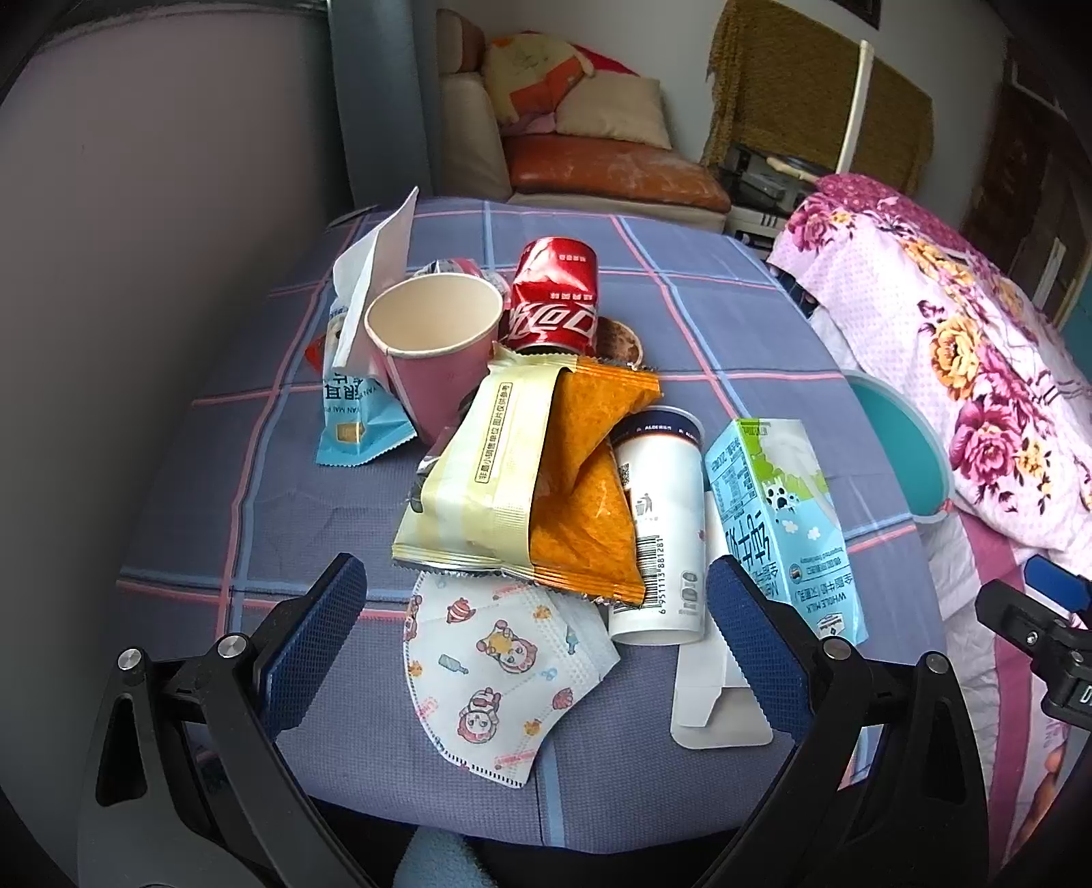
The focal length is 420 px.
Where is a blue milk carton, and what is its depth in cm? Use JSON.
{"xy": [768, 482], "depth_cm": 17.0}
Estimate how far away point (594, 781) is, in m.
0.142
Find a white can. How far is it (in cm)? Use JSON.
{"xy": [657, 442], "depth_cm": 19.8}
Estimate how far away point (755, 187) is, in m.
1.350
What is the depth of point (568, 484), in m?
0.184
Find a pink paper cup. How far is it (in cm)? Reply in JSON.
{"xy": [434, 325], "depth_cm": 23.8}
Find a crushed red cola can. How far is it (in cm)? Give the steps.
Position in the image: (555, 288)
Edges: (511, 292), (597, 299)
Size in the image = √((597 − 511)² + (299 − 292)²) = 86 px
True size ≈ 5.6 cm
Depth = focal length × true size ÷ size in the image = 420 × 5.6 ÷ 86 = 27.3 cm
